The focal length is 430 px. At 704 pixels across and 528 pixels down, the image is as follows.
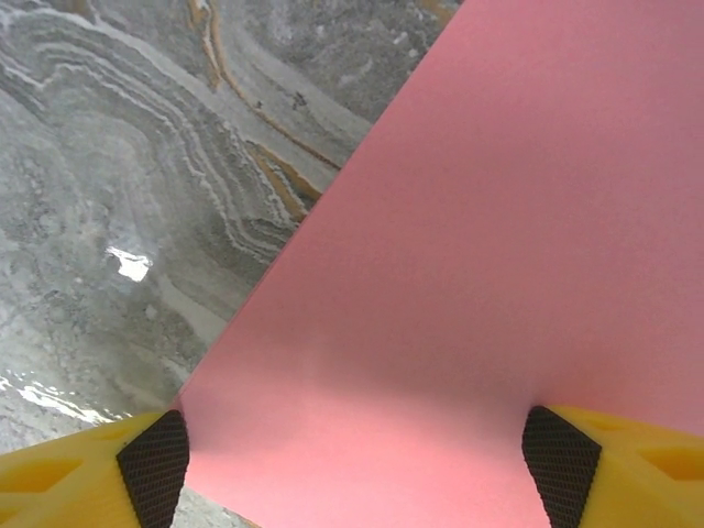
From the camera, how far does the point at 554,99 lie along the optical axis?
2.78 inches

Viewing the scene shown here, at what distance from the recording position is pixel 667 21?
0.066 metres

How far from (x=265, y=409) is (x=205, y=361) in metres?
0.017

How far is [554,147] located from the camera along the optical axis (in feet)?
0.240

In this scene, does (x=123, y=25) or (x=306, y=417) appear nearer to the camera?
(x=123, y=25)

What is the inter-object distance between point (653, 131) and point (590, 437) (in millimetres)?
53

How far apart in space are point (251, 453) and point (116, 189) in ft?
0.207

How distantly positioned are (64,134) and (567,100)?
0.282ft

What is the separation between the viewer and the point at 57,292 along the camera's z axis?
0.084 m

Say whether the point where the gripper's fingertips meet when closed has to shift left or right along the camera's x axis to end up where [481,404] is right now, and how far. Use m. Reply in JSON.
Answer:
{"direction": "right", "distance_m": 0.026}

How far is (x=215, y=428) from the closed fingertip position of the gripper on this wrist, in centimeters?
3.2

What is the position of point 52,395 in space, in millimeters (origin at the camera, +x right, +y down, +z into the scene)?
(-66, 29, 92)

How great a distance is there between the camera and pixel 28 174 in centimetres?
7.6

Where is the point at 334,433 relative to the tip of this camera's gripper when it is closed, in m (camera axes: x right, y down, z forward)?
(-0.005, 0.002, 0.001)

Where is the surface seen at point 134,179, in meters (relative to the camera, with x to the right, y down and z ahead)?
(-0.039, -0.015, 0.076)

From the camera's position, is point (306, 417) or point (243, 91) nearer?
point (243, 91)

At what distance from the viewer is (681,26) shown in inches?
2.63

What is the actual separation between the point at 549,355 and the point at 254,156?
69 mm

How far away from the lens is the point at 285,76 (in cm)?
7.0

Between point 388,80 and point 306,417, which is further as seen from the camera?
point 306,417

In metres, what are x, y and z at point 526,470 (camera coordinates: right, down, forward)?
(0.039, 0.047, 0.097)

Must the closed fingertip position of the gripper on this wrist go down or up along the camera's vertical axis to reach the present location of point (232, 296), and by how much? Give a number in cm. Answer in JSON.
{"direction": "up", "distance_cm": 2.9}

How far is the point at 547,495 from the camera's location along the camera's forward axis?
89mm

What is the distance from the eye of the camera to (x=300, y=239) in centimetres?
8.0
